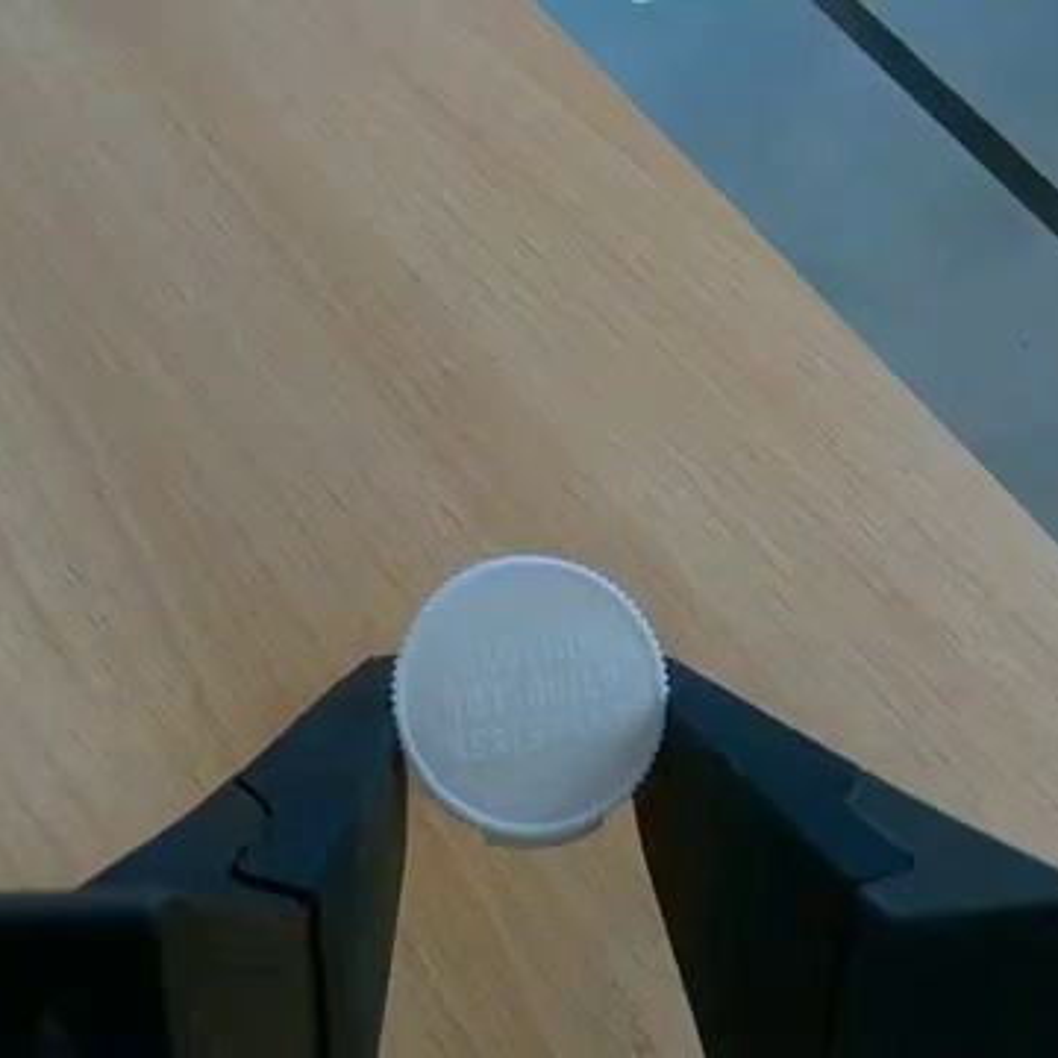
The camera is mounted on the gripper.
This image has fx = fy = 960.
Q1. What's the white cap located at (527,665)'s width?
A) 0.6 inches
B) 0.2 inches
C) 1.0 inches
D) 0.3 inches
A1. C) 1.0 inches

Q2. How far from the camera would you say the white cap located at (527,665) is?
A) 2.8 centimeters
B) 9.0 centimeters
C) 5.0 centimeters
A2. B) 9.0 centimeters

